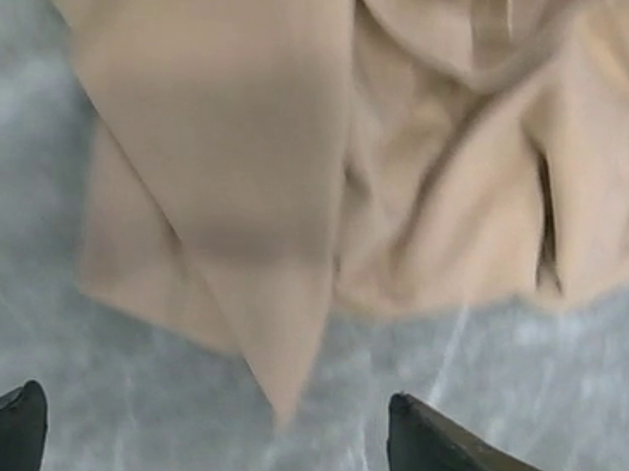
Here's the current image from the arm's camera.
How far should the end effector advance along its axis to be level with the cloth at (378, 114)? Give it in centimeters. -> Approx. 13.5 centimeters
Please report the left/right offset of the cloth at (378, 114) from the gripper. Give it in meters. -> 0.054 meters to the right
